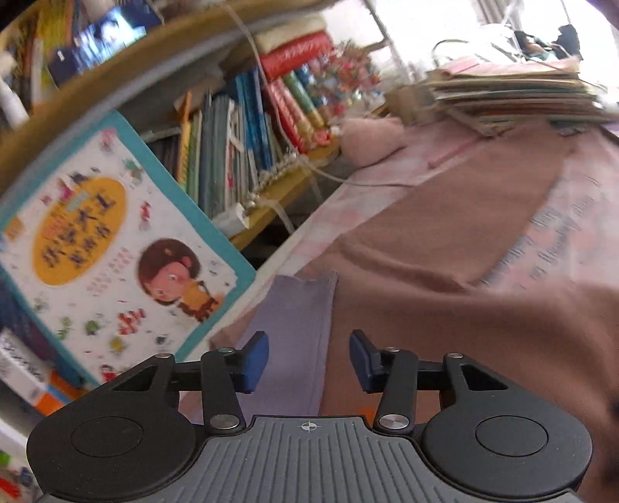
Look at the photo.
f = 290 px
Pixel column 243, row 125 is farther from the camera than pixel column 535, row 338 by 11.0 inches.
Measured from the camera, pixel column 348, row 201 is 14.1 inches away.
Looking through the camera, pixel column 180, row 206 is about 11.9 inches away.
In this image, the depth of pixel column 274, row 156 is roughly 17.5 inches.
The depth at pixel column 358, row 303 is 8.6 inches.
In this image, the depth of pixel column 279, row 267 is roughly 13.0 inches.
